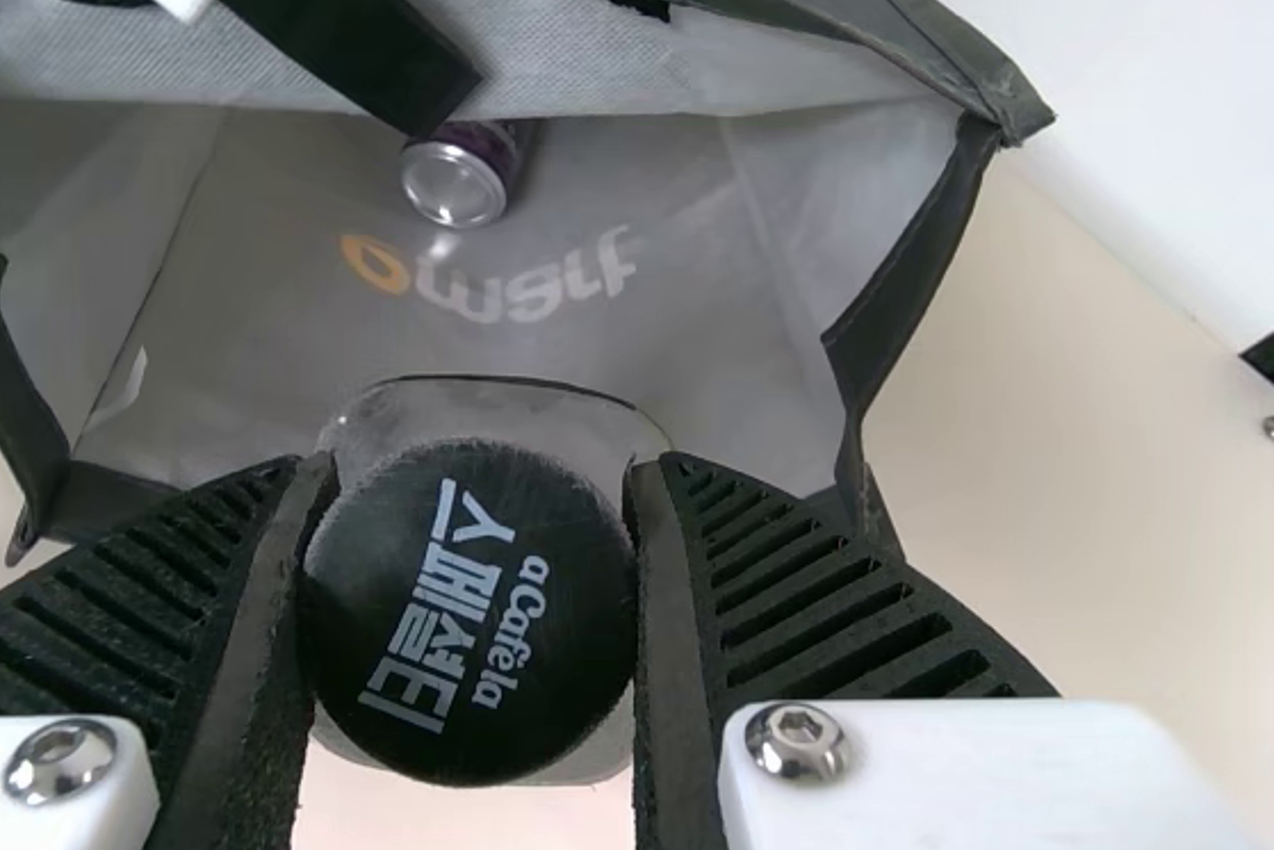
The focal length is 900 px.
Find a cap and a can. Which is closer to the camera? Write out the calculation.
Cap: pixel (468, 609), depth ≈ 9.5 cm
Can: pixel (454, 176), depth ≈ 42.7 cm
Compare the depths: 9.5 < 42.7
Answer: cap
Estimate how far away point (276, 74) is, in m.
0.21
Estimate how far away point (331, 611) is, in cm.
9.6
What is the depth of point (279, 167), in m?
0.41
